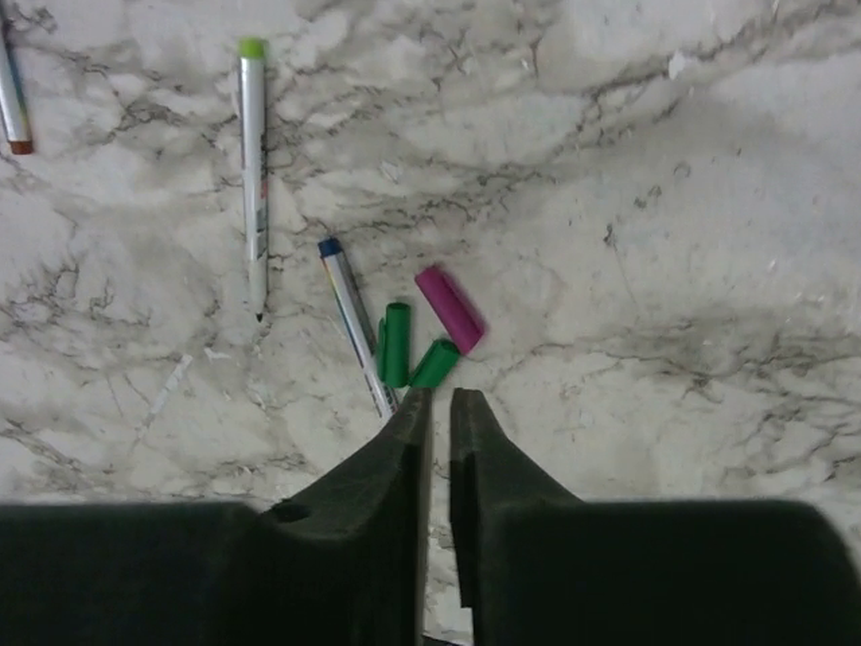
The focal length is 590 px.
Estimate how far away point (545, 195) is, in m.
0.24
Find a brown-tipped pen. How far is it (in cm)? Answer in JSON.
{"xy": [3, 74], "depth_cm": 30.3}
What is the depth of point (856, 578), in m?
0.03
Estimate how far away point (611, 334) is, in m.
0.25
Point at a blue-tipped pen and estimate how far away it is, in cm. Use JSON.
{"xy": [353, 325], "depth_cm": 27.9}
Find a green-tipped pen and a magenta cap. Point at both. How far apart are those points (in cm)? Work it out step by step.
Green-tipped pen: pixel (250, 176), depth ≈ 27.0 cm
Magenta cap: pixel (450, 307), depth ≈ 26.0 cm
Offset across the image ≈ 11.1 cm
Depth offset = 27.0 - 26.0 = 1.0 cm
Straight-line distance = sqrt(offset across the image^2 + depth offset^2) = sqrt(11.1^2 + 1.0^2) = 11.1 cm
